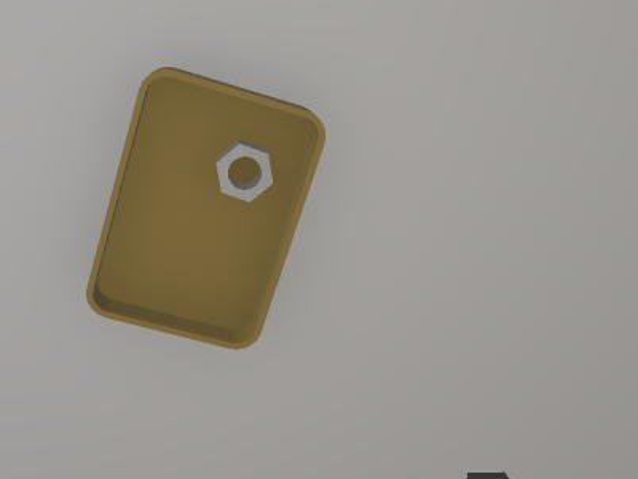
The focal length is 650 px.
- What depth would a depth sensor at the camera report for the tray at pixel (185,219) in mm? Just the number.
= 247
- Of the two, point (224,176) and point (350,423), which one is farther back?
= point (350,423)
- For this image, is the nut at pixel (252,186) less than 180 mm away from the camera?
= No
- Identify whichever of point (587,256) and point (216,190) lies farther from the camera.
= point (587,256)
- Estimate, in the real 3D scene, the distance from point (34,463) to point (523,189). (Unit: mm) Just the number.
= 233
- I want to know how far the tray at pixel (185,219) is from the nut at pixel (252,186). (Unit: mm) Just the number.
= 30
- Calculate the distance from point (329,356) to point (350,423). (Unit: mm) Just the number.
= 34
- Compute the depth of point (523,189) in camera coordinates. (Unit: mm) Just the number.
= 270
